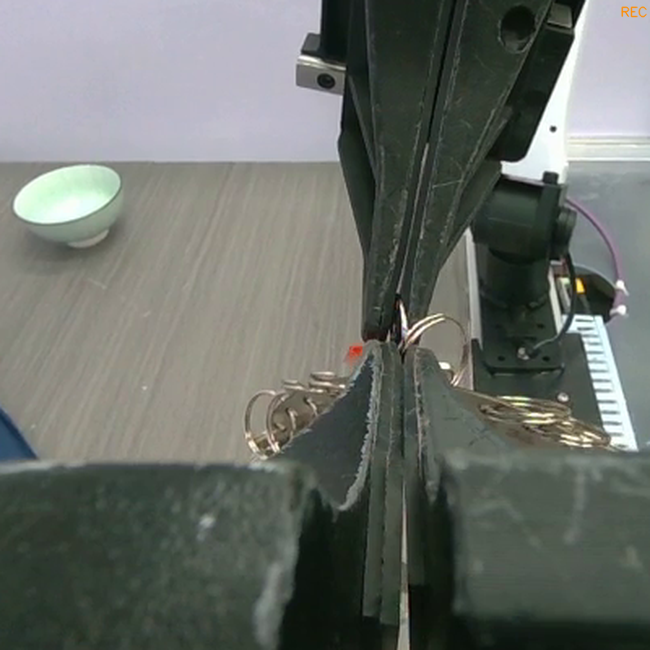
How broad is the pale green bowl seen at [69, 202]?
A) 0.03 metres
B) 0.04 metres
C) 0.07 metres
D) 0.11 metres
D)
